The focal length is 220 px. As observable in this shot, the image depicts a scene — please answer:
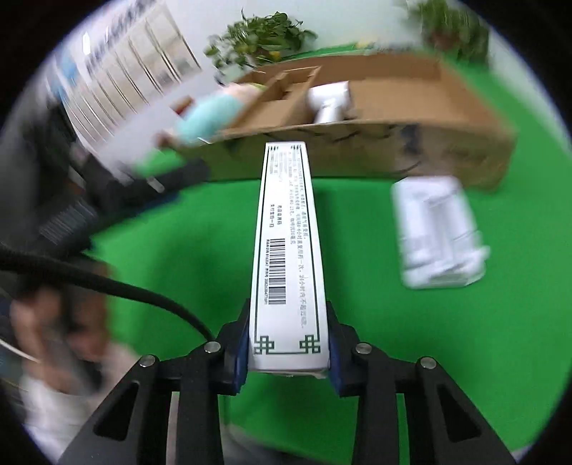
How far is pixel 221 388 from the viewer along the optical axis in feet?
0.210

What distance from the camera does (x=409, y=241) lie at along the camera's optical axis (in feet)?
0.478

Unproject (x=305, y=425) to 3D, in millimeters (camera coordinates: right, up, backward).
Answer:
(12, -124, -117)

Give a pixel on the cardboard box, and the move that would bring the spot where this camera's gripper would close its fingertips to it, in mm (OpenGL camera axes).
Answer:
(393, 142), offset (88, 125, -26)

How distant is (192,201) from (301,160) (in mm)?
204

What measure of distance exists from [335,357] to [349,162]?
0.174 metres

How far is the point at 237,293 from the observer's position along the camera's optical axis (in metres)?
0.189

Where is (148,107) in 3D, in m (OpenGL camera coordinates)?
(-1.247, 1.250, -1.372)

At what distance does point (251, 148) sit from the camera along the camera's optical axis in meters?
0.207

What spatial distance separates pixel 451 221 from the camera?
137 mm

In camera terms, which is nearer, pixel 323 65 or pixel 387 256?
pixel 387 256

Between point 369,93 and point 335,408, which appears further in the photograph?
point 369,93

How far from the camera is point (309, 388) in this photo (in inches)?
5.19

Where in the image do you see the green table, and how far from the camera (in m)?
[396, 322], 0.137 m

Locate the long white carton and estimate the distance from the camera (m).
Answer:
[287, 246], 0.113 m

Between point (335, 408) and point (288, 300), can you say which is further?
point (335, 408)

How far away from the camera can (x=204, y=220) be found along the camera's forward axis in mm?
257

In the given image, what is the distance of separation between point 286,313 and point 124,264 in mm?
321

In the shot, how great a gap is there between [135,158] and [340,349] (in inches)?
116.21

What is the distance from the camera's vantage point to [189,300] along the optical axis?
203mm
